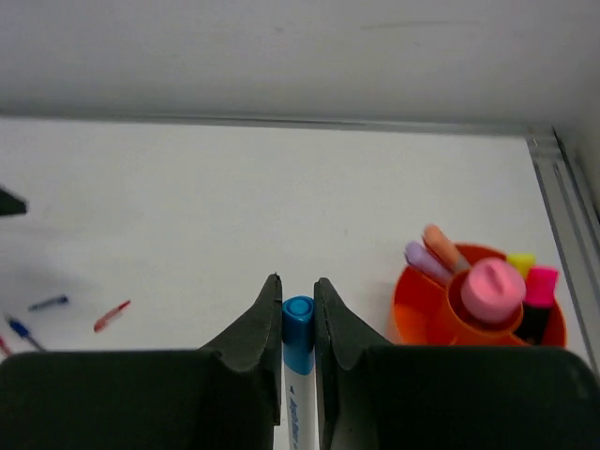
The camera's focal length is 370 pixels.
How much distance separates the camera from pixel (x=153, y=177)? Answer in a sentence.
Answer: Pixel (x=153, y=177) sits about 600 mm away.
Estimate the camera's range to pixel (x=335, y=88). Tell me briefly.
Answer: 656 mm or so.
distance camera pixel (x=547, y=107)
Tell me briefly.
Answer: About 621 mm from the camera.
How far away from the viewer does pixel (x=521, y=96) sit? Tell me briefly.
Answer: Approximately 613 mm.
what depth is pixel (x=581, y=333) at
Answer in a sentence.
Answer: That's 410 mm.
